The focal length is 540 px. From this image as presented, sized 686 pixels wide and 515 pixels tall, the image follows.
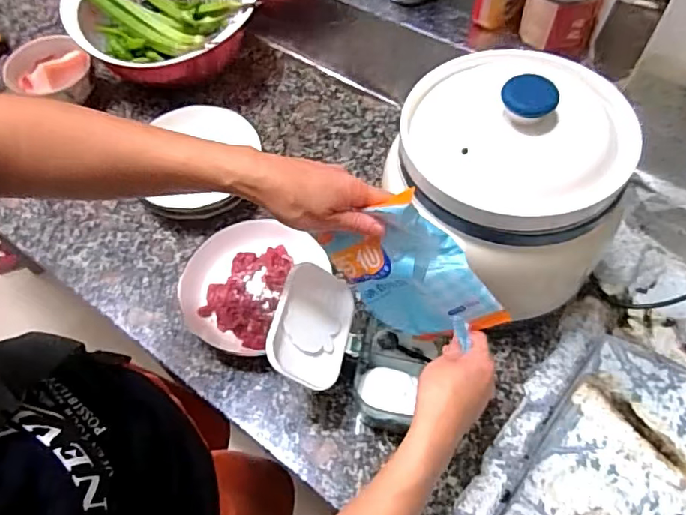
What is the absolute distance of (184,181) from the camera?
1.292ft

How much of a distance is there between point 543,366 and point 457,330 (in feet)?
0.554

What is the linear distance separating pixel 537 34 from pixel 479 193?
288mm

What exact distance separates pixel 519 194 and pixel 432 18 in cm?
34.3

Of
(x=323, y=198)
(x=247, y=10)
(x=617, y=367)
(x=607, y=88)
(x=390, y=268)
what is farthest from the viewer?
(x=247, y=10)

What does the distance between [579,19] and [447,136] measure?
0.252 meters

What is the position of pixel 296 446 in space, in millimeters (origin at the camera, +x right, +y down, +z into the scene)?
(-48, 195, 544)

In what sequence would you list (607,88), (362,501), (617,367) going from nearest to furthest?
(362,501) < (607,88) < (617,367)

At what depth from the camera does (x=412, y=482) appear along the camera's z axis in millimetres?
370

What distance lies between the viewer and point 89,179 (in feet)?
1.256

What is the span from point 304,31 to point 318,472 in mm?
655

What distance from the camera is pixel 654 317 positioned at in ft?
2.035

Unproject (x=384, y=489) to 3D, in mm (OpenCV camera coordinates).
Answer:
(29, 162, 368)

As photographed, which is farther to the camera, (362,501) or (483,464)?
(483,464)

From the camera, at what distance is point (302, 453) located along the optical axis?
54.0 centimetres

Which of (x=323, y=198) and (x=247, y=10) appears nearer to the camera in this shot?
(x=323, y=198)

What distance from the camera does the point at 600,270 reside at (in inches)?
25.07

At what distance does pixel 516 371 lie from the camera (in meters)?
0.576

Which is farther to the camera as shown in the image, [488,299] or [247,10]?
[247,10]

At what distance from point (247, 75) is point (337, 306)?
1.549ft

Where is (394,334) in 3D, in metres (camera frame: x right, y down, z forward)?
(0.057, 0.086, 0.596)

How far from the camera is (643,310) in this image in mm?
621

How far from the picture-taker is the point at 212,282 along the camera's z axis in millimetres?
631
